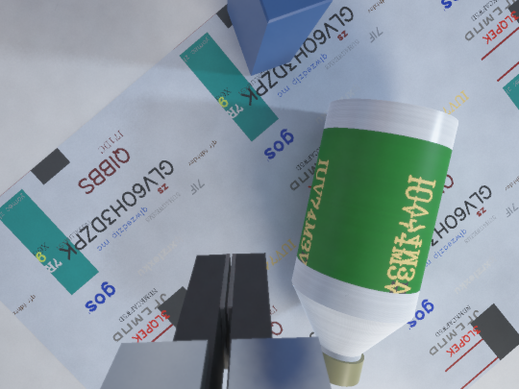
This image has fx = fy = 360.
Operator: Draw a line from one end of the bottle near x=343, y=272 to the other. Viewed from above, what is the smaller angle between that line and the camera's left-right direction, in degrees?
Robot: 78
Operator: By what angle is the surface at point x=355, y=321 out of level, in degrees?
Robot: 36
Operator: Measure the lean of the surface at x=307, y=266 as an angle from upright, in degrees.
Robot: 21
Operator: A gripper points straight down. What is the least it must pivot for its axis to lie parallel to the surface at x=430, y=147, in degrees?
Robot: 75
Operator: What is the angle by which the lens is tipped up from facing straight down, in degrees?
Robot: 8
